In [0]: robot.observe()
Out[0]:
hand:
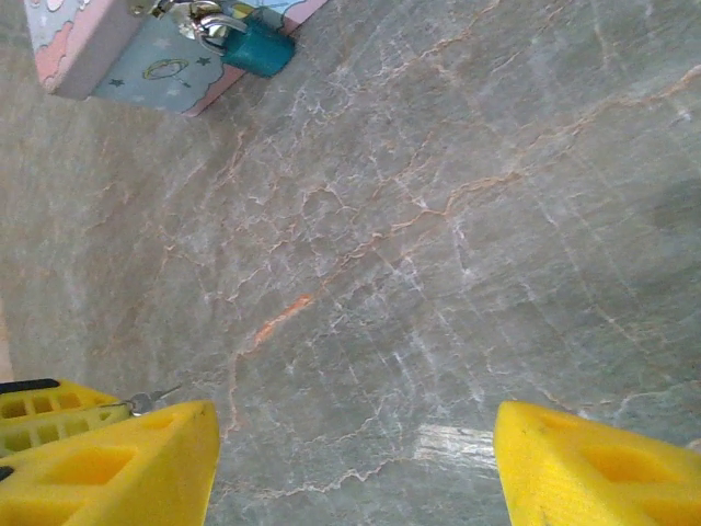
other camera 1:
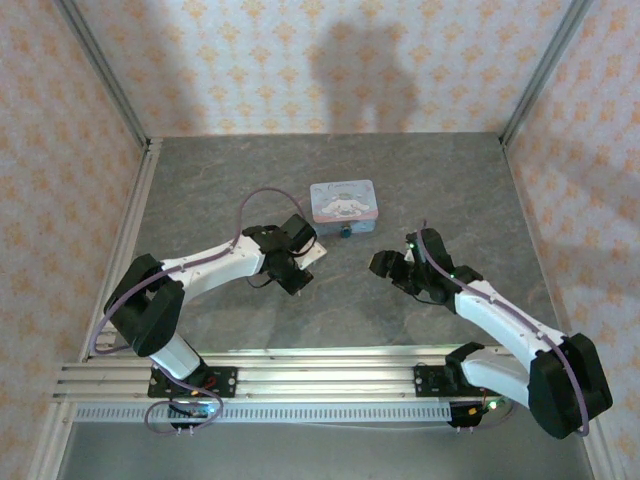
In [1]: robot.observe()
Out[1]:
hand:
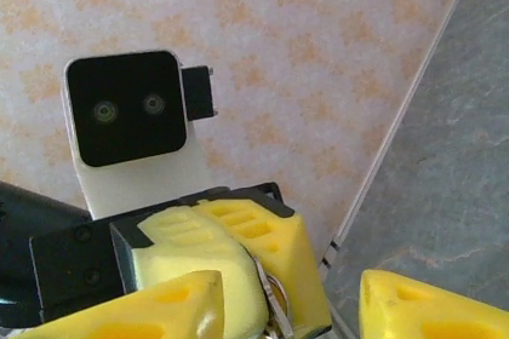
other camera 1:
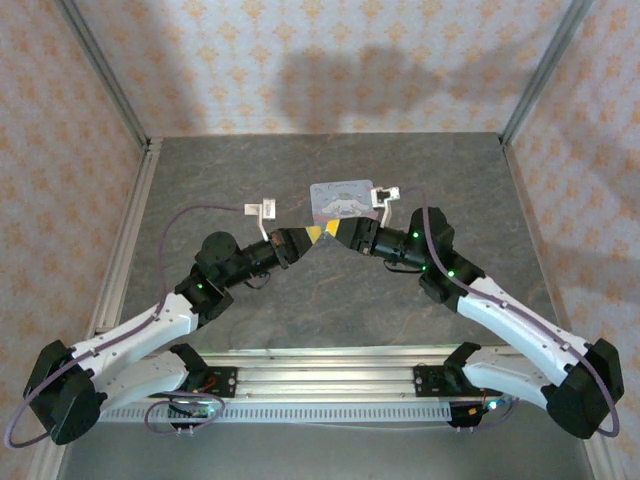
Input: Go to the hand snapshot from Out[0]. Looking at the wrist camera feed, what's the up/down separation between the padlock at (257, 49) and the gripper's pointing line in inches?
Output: Move 2.9 inches up.
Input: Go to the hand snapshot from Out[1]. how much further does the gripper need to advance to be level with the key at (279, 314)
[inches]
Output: Around 0.3 inches forward.
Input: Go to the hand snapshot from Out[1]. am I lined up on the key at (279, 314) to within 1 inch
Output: yes
